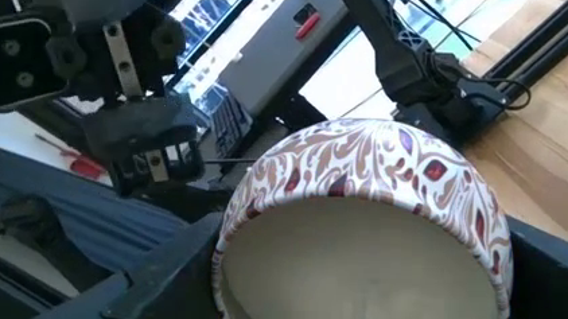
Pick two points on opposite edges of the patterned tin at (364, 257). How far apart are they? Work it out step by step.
Real size ≈ 5.8 cm
Edge pixels: (213, 257), (512, 257)
Size in pixels = 512 - 213 = 299 px
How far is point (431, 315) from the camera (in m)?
0.096
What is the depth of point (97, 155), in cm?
25.2
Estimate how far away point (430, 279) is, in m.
0.093
